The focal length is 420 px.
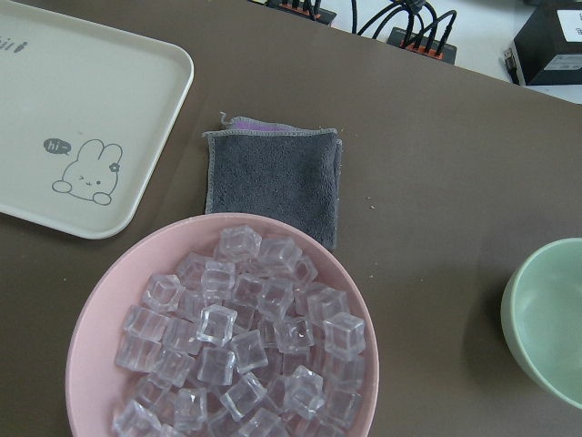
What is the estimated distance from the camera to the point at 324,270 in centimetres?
29.9

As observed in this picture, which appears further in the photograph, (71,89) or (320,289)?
(71,89)

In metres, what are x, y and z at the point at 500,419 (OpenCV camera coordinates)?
(0.176, 0.170, 0.354)

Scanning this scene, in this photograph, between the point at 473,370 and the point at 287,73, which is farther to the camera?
the point at 287,73

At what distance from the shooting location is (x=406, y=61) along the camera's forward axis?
463 millimetres

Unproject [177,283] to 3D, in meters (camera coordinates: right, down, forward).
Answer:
(-0.087, 0.050, 0.320)

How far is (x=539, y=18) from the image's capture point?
0.55 m

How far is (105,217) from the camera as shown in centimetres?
39.6

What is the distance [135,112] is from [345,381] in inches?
12.90

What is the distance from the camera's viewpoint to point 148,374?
31.2cm

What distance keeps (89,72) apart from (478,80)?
0.42 meters

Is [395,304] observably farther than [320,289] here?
Yes

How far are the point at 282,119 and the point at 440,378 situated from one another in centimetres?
28.6

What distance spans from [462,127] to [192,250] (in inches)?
12.03

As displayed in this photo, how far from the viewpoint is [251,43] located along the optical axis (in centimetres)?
46.3

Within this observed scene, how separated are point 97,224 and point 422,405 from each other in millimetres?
332

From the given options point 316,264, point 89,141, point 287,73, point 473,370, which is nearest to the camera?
point 316,264

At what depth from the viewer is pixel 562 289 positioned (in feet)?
1.21

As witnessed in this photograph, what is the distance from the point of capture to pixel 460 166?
426mm

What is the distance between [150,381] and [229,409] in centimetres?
6.2

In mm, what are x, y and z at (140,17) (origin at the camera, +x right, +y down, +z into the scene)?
(-169, -222, 468)

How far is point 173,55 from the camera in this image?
44.7cm

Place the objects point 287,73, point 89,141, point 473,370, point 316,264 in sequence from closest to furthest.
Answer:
point 316,264 < point 473,370 < point 89,141 < point 287,73
